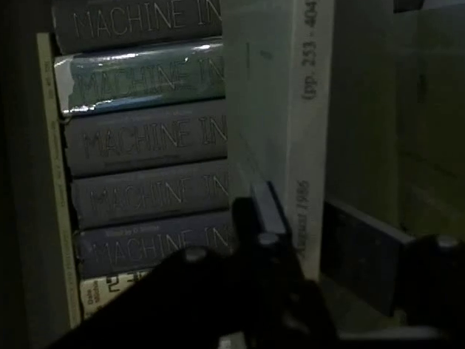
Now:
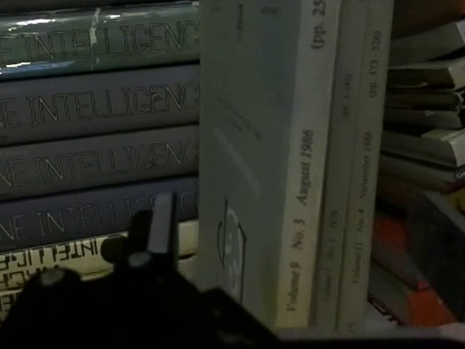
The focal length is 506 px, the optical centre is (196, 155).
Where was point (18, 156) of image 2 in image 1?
[189, 174]
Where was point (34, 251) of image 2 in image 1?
hidden
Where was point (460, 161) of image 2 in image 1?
out of view
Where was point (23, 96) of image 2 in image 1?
[196, 117]
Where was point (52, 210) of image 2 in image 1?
[218, 225]
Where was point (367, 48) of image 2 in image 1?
out of view
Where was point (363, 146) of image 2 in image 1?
out of view
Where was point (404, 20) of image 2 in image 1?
out of view
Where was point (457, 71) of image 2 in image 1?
out of view
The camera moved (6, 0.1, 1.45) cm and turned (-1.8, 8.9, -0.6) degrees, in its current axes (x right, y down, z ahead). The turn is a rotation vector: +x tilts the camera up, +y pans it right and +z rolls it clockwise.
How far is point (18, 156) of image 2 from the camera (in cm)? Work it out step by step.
Match in image 1: (189, 174)
Lens distortion: small
With the camera's turn undone = (189, 174) rotated by (1.8, -8.9, 0.6) degrees = (109, 158)
Disparity in x = 109 − 18 = 91 px
Pixels from centre = 109 − 196 = -87 px
Depth = (focal length × move right − pixels from centre × move ahead) / disparity = (506 × 6 − (-87) × 1.45) / 91 = (3036 − (-126.15)) / 91 = 3162.15 / 91 = 34.7 cm
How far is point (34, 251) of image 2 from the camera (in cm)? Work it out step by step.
Match in image 1: hidden, so can't triangulate
Estimated depth ≈ 36.8 cm
